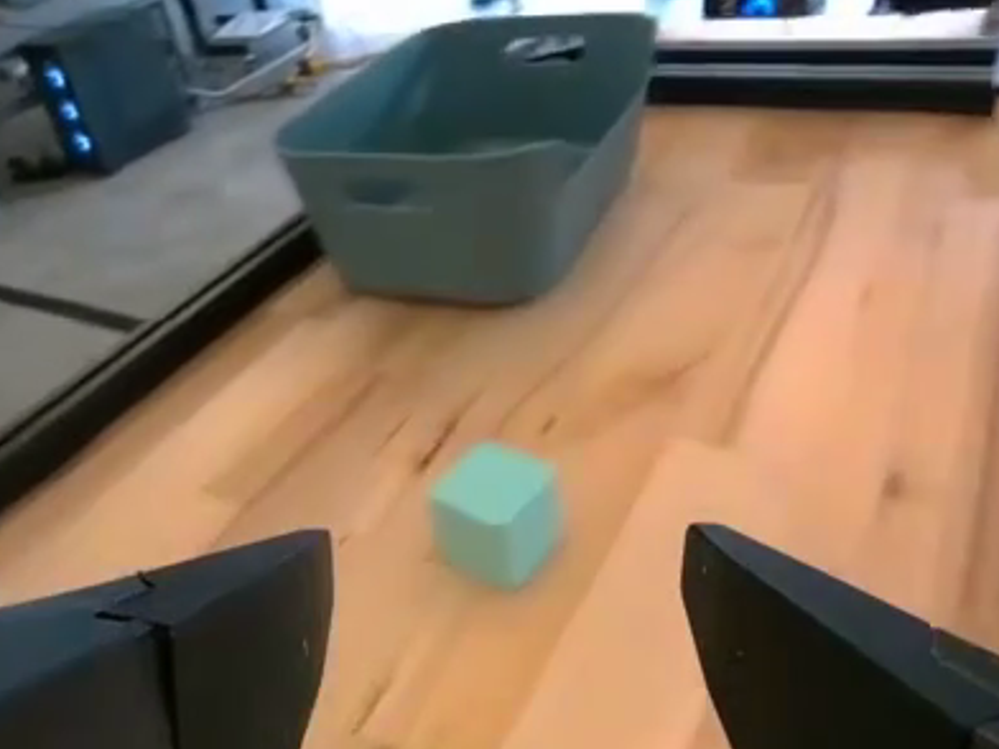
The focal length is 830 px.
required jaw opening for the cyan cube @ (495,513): 41 mm
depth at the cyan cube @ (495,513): 244 mm
